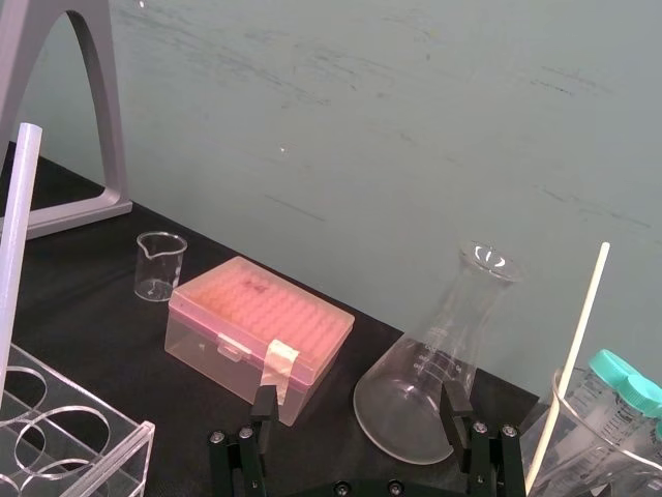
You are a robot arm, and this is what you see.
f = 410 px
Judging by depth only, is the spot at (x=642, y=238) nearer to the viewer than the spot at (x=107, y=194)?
No.
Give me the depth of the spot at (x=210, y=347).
281 millimeters.
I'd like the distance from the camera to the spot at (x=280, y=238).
749 millimeters.
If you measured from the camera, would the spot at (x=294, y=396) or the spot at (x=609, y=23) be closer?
The spot at (x=294, y=396).
